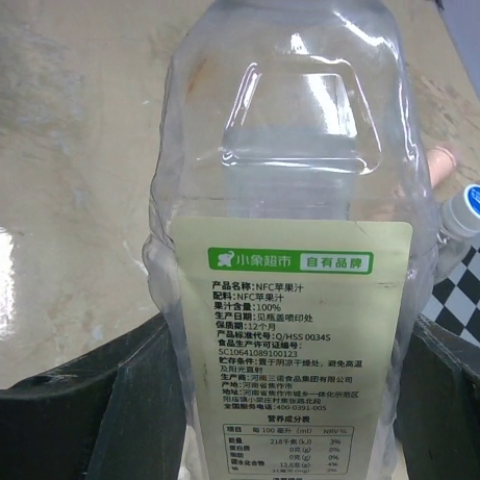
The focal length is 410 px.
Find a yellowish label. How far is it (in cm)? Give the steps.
Location: (292, 301)
Opposite edges: (191, 358), (389, 362)
Size in pixels = √((389 - 191)² + (362 - 358)²) = 198 px
Real size ≈ 5.2 cm
Distance from the camera = focal length × real size / size in pixels = 410 × 5.2 / 198 = 10.8 cm
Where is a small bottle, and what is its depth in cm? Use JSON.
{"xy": [472, 208], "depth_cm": 26.6}
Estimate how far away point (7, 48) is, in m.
0.404
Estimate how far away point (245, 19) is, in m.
0.104
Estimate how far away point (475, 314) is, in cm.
49.0
